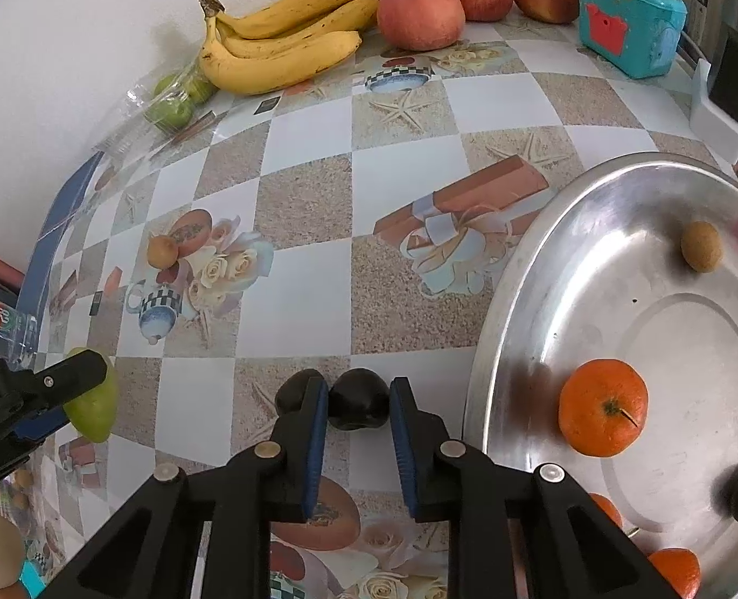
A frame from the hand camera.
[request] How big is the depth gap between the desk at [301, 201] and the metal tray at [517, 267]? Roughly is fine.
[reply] by 81 millimetres
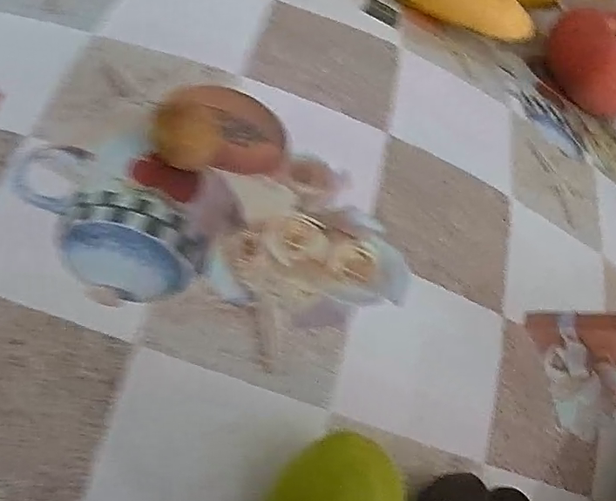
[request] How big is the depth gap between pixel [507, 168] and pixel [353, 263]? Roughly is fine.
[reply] by 54 millimetres
